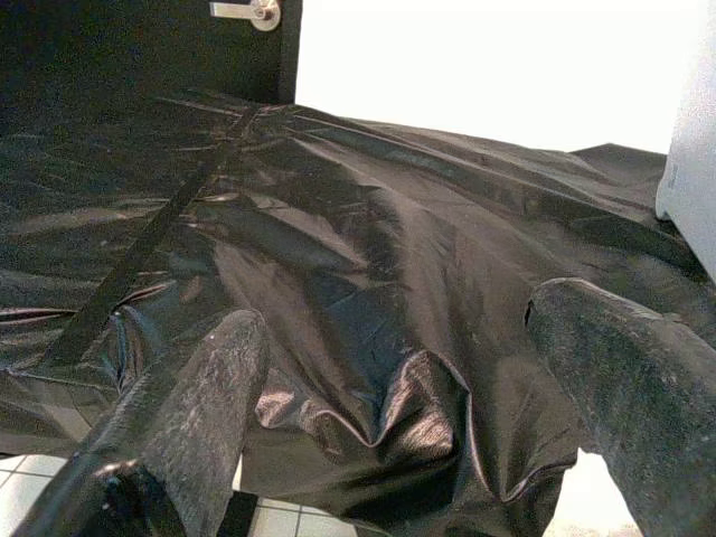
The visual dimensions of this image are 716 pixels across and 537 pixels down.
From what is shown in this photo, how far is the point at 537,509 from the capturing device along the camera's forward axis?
0.18 metres

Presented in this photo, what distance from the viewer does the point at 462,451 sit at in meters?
0.18

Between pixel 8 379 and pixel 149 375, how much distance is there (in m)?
0.16

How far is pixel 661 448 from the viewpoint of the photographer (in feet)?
0.22

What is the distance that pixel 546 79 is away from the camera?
788 mm

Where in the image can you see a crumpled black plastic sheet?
(337, 224)

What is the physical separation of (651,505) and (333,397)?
0.451ft

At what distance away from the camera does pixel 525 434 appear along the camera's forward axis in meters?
0.19

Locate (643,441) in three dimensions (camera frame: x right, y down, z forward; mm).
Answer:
(43, 26, 70)

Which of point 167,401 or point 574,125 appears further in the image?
point 574,125

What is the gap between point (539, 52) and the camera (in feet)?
2.53

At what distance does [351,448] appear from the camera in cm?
19.0

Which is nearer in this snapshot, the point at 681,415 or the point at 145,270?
the point at 681,415

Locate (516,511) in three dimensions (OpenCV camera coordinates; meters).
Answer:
(0.060, 0.097, 0.182)

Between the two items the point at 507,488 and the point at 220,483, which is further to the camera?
the point at 507,488

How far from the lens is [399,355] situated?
0.20 meters

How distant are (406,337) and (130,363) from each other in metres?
0.12

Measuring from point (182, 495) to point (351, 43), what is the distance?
0.82m
